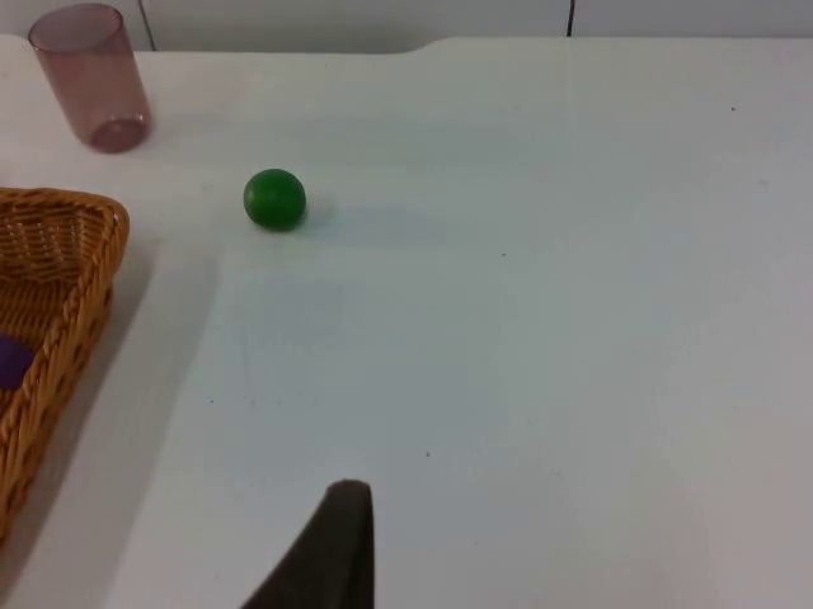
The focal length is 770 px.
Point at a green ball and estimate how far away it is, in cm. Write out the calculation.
Location: (276, 201)
Opposite edges: (243, 200), (306, 200)
Size in the image = 306 - 243 = 63 px
Real size ≈ 4.5 cm
Distance = focal length · real size / size in the image = 770 · 4.5 / 63 = 55.0 cm
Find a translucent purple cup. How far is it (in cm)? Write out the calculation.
Location: (92, 75)
Opposite edges: (55, 97), (134, 60)
Size in the image = √((134 - 55)² + (97 - 60)²) = 87 px
Real size ≈ 6.8 cm
Distance = focal length · real size / size in the image = 770 · 6.8 / 87 = 60.2 cm
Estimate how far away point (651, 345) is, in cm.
50.1
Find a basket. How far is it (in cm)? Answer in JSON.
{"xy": [65, 254], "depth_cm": 53.4}
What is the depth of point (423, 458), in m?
0.451
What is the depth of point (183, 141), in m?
0.660
